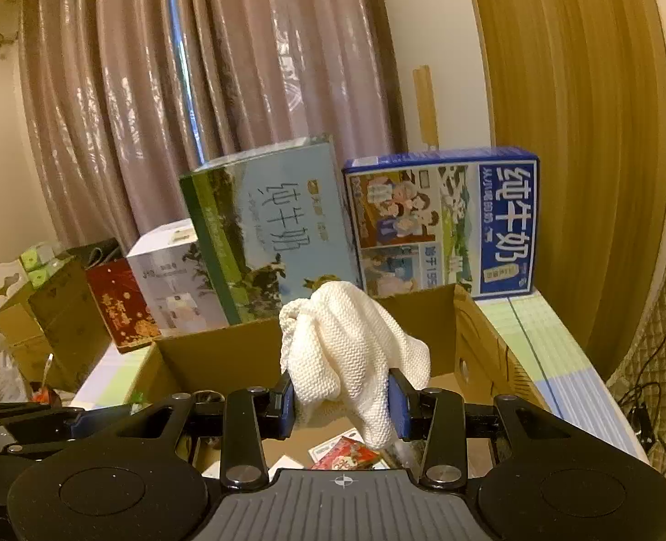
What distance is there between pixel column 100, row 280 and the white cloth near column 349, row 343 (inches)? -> They're about 21.3in apart.
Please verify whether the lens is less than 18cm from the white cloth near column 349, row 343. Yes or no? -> Yes.
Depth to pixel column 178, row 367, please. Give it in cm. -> Roughly 35.2cm from the viewpoint.
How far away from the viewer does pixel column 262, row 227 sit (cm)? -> Maybe 44.2cm.
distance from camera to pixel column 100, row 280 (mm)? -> Roughly 486mm.
